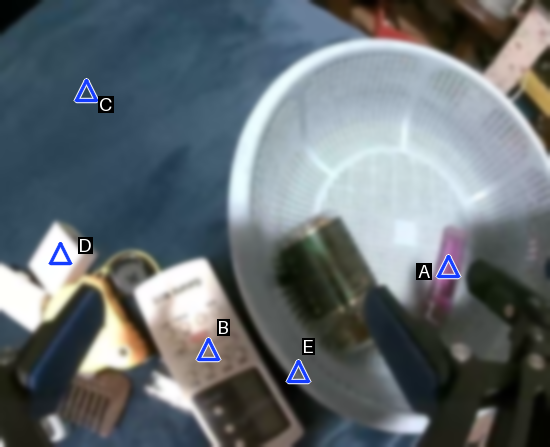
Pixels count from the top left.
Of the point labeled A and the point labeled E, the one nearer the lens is the point labeled E.
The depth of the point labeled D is 7 inches.
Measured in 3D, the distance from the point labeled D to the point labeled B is 5 inches.
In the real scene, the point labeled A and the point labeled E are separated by 6 inches, point to point.
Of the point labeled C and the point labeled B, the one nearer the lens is the point labeled B.
